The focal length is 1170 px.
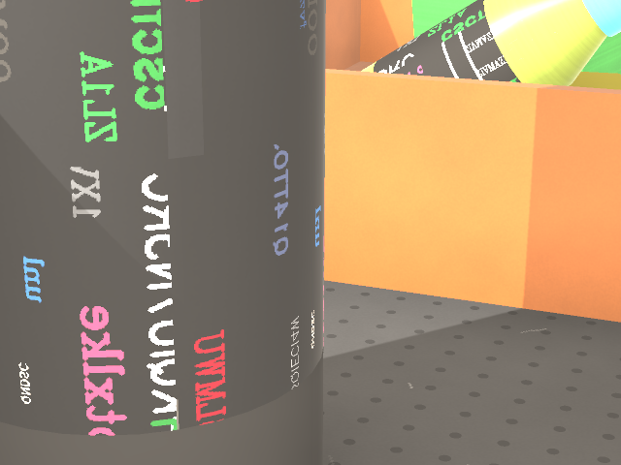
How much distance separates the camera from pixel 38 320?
0.22m

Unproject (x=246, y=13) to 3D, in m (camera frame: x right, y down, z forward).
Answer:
(-0.012, -0.040, 0.213)

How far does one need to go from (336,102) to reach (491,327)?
92 millimetres

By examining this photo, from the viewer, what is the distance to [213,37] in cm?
21.0

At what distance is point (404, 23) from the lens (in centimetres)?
78.8

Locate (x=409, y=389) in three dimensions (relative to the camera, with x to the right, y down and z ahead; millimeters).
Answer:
(29, 45, 337)

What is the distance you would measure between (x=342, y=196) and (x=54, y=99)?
0.21 m

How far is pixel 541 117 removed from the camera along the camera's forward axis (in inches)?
14.70

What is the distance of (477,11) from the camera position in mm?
457

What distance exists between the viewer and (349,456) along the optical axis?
30.1 cm

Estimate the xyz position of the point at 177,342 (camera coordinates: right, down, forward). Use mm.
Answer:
(-26, 21, 225)

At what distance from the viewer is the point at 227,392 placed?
0.23 metres

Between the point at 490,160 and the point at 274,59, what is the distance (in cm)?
17.6

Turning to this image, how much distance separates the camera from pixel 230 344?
231 millimetres

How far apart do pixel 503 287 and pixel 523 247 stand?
0.02 meters

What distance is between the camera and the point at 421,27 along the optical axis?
60.5 cm
